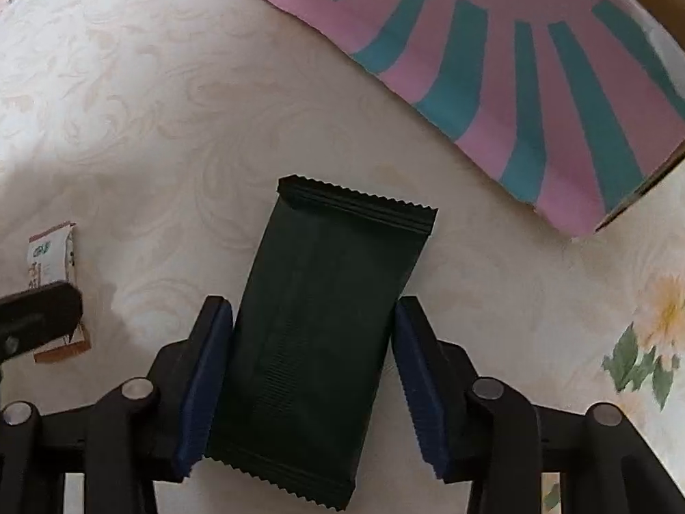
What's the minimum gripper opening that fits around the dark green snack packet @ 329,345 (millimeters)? I'd estimate 43 mm.
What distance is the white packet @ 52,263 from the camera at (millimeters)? Its depth is about 146 mm.
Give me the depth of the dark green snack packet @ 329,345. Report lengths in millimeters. I'd say 109 mm.
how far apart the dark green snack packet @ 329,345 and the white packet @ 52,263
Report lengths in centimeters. It's about 11.6 cm.
